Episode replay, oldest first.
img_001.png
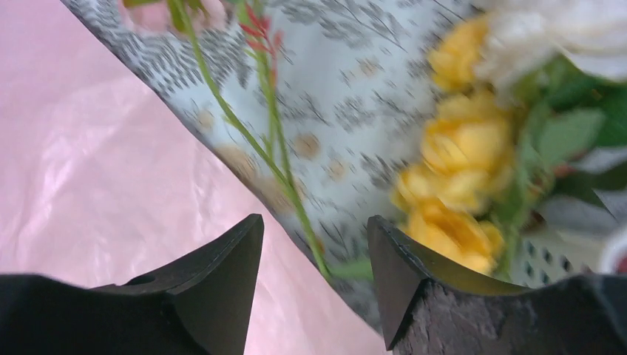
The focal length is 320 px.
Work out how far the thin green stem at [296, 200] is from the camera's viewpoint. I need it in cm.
Approximately 23.0 centimetres

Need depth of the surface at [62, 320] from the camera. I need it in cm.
Approximately 3.8 centimetres

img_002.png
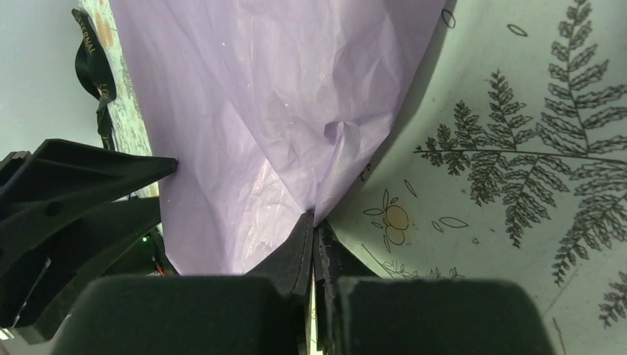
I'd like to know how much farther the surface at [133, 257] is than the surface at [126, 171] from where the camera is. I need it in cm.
Approximately 21.8 centimetres

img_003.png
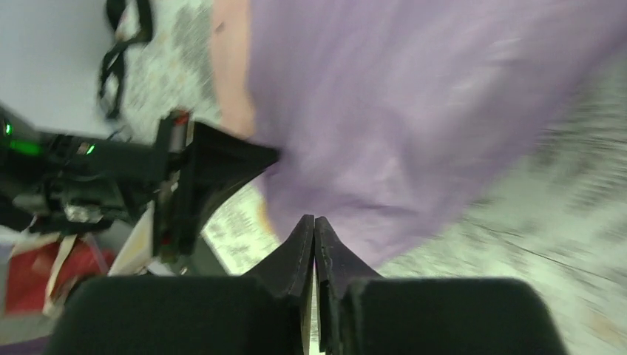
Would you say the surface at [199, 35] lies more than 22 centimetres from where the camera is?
Yes

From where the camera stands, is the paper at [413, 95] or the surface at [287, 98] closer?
The paper at [413, 95]

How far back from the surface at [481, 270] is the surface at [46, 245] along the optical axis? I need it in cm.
Approximately 55.0 centimetres

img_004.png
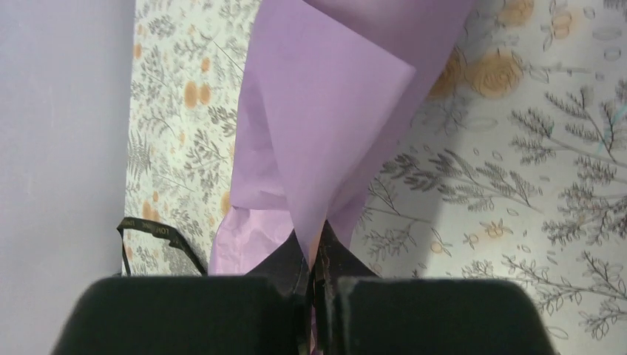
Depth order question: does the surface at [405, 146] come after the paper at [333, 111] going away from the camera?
Yes

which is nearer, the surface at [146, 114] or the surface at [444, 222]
The surface at [444, 222]

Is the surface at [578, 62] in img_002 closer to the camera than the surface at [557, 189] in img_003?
Yes

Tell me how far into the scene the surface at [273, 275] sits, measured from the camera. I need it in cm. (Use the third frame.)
Approximately 7.7 centimetres

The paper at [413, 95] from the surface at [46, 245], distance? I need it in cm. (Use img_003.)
Approximately 91.2 centimetres

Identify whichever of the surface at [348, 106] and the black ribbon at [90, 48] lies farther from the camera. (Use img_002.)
The black ribbon at [90, 48]

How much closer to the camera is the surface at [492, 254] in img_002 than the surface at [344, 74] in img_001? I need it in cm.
12.7 centimetres

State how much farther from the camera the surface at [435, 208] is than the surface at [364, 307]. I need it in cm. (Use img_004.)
Approximately 20.3 centimetres

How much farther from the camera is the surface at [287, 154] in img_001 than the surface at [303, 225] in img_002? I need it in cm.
10.3 centimetres

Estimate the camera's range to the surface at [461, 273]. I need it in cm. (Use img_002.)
Approximately 10.6 centimetres

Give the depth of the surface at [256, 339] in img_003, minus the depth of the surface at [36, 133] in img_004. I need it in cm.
-53.9 centimetres

